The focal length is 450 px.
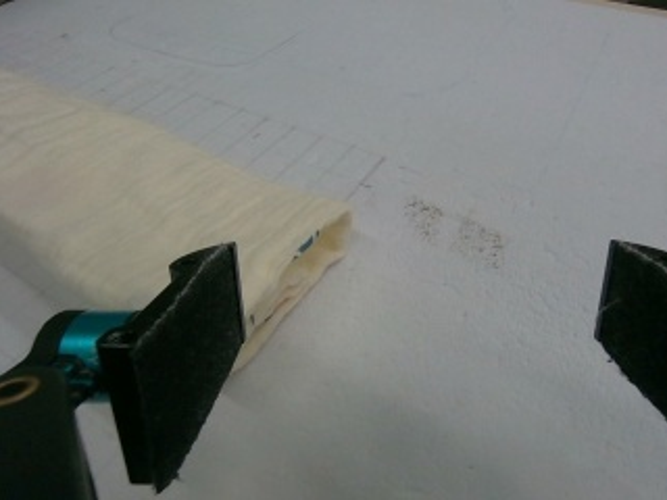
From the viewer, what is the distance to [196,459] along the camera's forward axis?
0.467 feet

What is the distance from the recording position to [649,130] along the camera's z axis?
232 mm

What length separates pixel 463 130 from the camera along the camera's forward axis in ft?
0.803

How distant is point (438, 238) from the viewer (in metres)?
0.193

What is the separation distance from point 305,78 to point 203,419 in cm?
25.4

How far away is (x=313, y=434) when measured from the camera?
0.471 feet

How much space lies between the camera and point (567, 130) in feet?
0.780

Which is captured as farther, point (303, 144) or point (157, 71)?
point (157, 71)

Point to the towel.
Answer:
[140,209]

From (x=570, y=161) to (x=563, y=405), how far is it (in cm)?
13.3

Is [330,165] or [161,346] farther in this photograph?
[330,165]

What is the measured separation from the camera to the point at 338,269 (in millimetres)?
187

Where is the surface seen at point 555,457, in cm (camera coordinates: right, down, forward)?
(6.7, 6.3, 13.1)

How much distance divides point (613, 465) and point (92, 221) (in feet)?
0.671

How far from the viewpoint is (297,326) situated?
0.170m

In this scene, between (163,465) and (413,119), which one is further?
(413,119)

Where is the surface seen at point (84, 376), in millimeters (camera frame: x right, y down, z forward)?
(-38, 19, 72)

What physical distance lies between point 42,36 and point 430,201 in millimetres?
341
